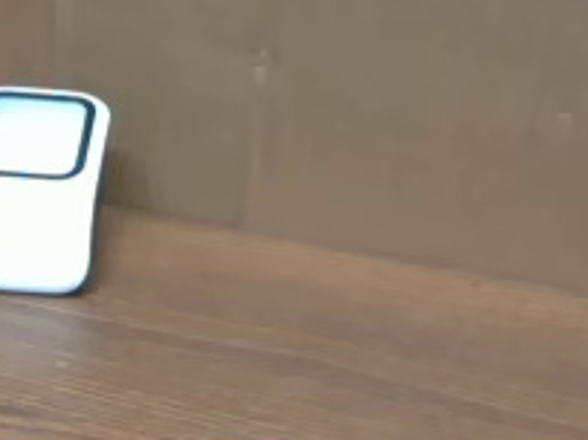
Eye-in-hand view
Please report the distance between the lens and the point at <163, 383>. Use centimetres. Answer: 47cm
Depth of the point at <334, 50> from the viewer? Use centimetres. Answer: 60cm
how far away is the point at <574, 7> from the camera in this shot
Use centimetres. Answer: 55cm
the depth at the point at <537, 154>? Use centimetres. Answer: 59cm
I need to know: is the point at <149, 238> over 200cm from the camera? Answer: No
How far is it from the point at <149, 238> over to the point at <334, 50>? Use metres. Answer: 0.17m
